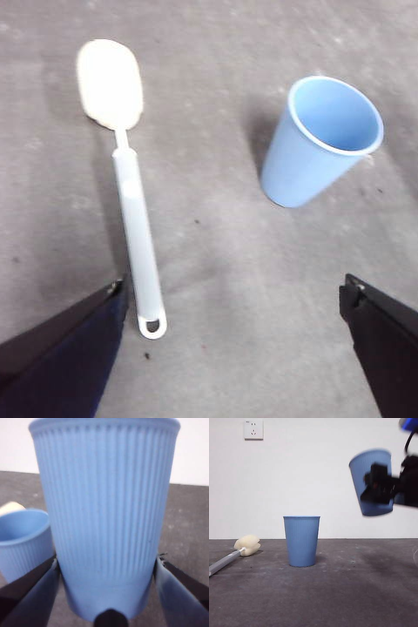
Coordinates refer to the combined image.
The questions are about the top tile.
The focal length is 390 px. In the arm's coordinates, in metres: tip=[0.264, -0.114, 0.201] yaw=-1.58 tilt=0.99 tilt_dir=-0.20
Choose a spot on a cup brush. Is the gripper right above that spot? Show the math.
Cup brush: pixel (129, 200)
Going straight down, the gripper lands at: (164, 393)
Gap right in the image: about -0.046 m
Gap up in the image: about 0.143 m
Image right, in the arm's axes = (cos(yaw), sin(yaw)) = (cos(-1.58), sin(-1.58)) = (-0.009, -1.000)
Image up, in the arm's axes = (-sin(yaw), cos(yaw)) = (1.000, -0.009)
Move = gap right * image right + gap up * image up = -0.046 * (-0.009, -1.000) + 0.143 * (1.000, -0.009) = (0.143, 0.045) m
Target = tip + move = (0.264, -0.114) + (0.143, 0.045) = (0.407, -0.069) m
Length of the move = sqrt(0.143^2 + 0.045^2) = 0.150 m
Lined up (within 0.02 m)? 0.150 >= 0.02, so no
